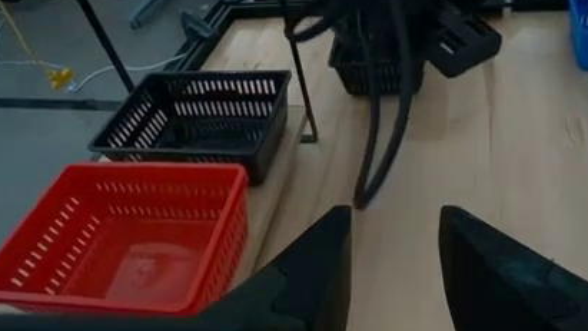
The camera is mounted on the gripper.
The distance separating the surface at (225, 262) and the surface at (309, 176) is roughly 17.1 cm.
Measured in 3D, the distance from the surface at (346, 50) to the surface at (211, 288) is 33.6 cm.
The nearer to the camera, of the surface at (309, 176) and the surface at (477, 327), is the surface at (477, 327).
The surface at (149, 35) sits 282.7 cm from the camera.
